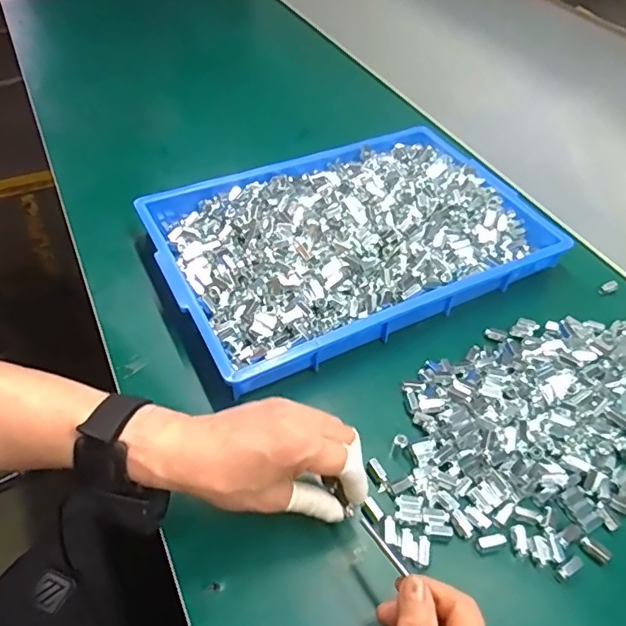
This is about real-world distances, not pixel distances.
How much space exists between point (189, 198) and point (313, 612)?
18.11 inches

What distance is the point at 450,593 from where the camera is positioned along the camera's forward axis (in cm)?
33.1

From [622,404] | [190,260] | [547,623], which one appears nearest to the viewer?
[547,623]

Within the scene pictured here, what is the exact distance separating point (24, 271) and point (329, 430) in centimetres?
162.2

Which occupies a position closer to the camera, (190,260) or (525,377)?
(525,377)

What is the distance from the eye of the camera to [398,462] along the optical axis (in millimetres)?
459

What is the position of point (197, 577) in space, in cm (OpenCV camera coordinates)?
(-8.5, 19.4, 38.7)

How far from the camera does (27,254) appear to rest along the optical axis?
169.9 cm

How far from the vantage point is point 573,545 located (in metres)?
0.409

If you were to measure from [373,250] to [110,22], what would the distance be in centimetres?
96.0

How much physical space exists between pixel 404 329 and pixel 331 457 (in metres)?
0.235

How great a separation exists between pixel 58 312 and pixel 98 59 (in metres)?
0.864

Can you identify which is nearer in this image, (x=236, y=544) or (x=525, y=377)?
(x=236, y=544)

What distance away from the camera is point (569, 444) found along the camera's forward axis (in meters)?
0.456

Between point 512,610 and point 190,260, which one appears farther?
point 190,260

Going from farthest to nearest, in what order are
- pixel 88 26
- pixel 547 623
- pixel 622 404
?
1. pixel 88 26
2. pixel 622 404
3. pixel 547 623

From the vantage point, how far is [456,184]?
2.082 feet

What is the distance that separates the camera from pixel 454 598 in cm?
32.8

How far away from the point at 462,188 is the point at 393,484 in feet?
1.214

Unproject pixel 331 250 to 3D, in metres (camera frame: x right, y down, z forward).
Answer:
(0.019, -0.065, 0.547)

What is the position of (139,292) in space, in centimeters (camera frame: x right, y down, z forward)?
(-18.8, -2.2, 57.2)

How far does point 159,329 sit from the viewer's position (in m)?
0.540

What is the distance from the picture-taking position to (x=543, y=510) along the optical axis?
1.393ft
